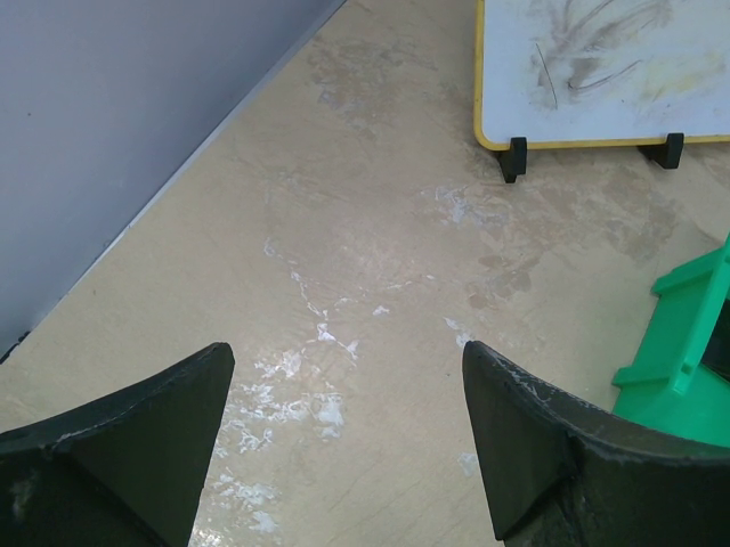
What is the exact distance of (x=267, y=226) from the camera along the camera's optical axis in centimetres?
38.4

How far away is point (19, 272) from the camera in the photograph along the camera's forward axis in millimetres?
343

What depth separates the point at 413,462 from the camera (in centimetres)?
33.1

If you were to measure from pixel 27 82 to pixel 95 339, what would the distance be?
18.6 cm

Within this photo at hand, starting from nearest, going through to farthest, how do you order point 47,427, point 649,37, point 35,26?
point 47,427
point 35,26
point 649,37

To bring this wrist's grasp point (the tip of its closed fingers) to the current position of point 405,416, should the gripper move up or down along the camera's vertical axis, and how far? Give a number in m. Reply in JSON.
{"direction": "down", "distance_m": 0.082}

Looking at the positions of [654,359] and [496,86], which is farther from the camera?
[496,86]

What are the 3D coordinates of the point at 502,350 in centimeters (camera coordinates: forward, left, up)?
(35.9, -10.7, -5.9)

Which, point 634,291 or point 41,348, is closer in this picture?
point 41,348

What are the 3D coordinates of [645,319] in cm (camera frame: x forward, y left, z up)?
(37.2, -23.2, -3.6)

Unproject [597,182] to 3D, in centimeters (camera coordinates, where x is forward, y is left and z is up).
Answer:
(41.1, -21.1, 8.8)

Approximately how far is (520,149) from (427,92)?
0.395 feet

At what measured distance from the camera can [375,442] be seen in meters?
0.33

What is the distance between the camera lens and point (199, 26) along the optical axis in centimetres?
36.0

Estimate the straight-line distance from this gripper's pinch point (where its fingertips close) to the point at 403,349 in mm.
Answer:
213

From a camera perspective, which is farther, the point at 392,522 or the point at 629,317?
the point at 629,317

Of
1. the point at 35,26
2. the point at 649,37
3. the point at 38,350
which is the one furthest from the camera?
the point at 649,37

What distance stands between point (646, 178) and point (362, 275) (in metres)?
0.28

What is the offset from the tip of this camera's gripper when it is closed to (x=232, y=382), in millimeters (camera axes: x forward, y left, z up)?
(195, 99, -56)

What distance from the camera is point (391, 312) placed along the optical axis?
0.36 metres

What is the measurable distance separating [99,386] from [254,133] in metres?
0.25

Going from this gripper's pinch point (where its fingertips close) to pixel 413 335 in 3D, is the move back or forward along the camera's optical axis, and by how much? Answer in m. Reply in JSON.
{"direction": "forward", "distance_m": 0.211}

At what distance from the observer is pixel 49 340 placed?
1.138 feet

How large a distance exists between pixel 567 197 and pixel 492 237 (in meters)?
0.08

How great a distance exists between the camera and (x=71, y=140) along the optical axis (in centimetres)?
31.7

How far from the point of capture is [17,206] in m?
0.31

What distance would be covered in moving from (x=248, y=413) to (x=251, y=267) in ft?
0.39
